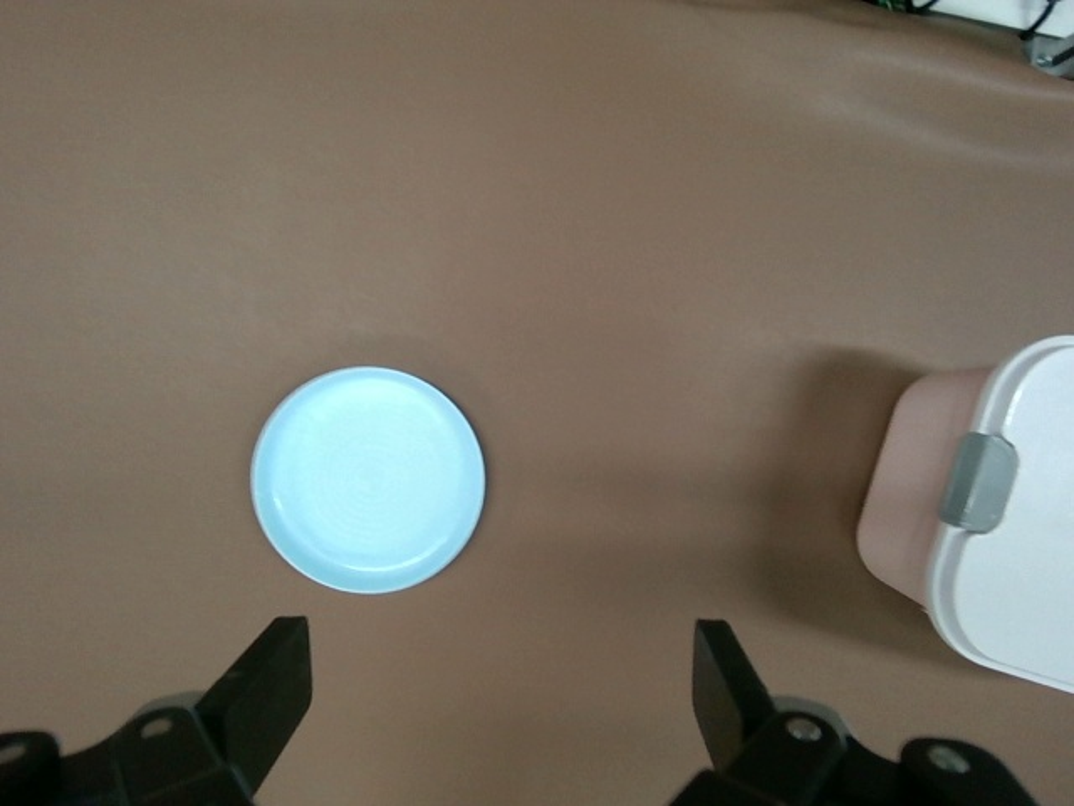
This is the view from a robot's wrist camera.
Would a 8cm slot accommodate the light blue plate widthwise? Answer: No.
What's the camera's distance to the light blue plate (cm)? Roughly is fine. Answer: 54
